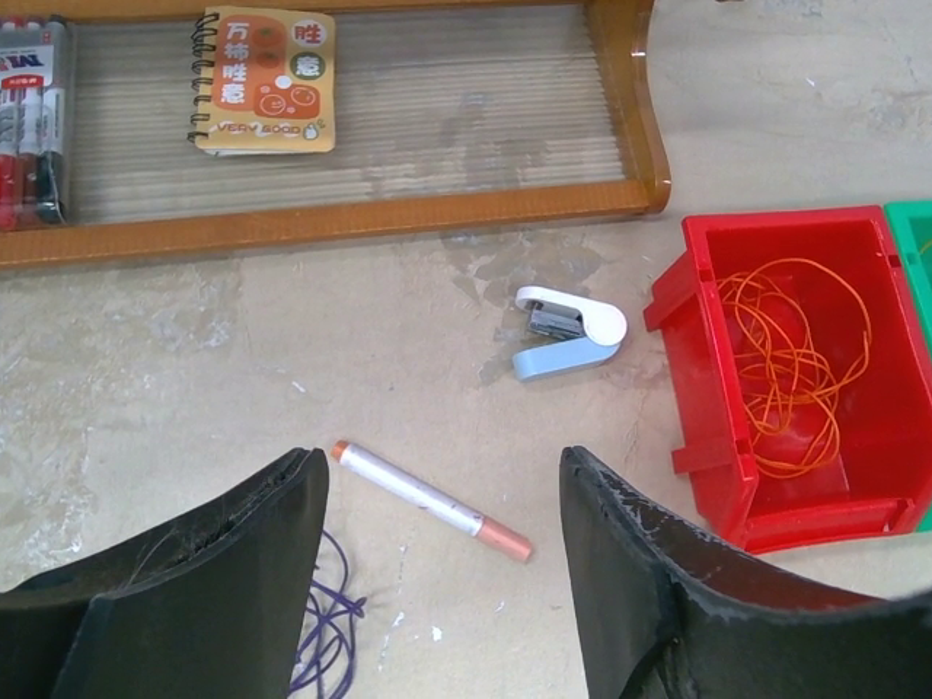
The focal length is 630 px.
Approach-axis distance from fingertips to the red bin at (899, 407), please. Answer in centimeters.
approximately 12.5 cm

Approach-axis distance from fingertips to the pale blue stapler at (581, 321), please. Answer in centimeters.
approximately 18.3 cm

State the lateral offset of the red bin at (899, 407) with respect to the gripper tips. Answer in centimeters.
right: 23.9 cm

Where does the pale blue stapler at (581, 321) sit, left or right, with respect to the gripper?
right

